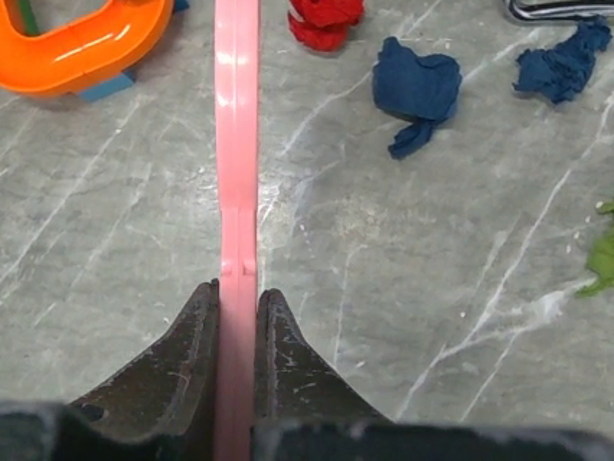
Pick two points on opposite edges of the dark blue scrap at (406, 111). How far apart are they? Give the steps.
True size ≈ 5.6 cm
Opposite edges: (392, 155), (425, 57)
Size in pixels = √((425 - 392)² + (155 - 57)²) = 103 px
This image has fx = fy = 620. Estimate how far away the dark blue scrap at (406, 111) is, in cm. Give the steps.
Depth = focal length · true size / size in pixels = 620 · 5.6 / 103 = 33.7 cm
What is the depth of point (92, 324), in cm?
37.4
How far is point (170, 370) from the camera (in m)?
0.093
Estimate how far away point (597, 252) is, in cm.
33.3
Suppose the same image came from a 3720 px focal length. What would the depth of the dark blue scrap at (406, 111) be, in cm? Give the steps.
Depth = focal length · true size / size in pixels = 3720 · 5.6 / 103 = 202.3 cm
